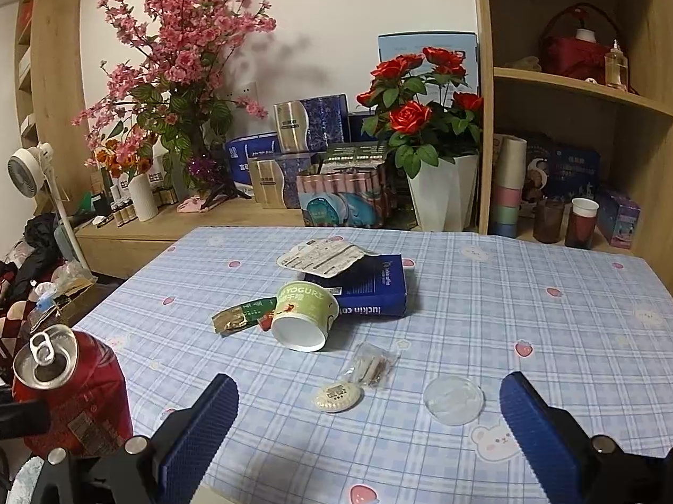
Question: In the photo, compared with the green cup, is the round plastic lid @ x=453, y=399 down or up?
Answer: down

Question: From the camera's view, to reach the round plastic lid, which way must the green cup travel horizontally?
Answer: right

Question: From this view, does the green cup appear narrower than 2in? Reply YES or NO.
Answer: NO

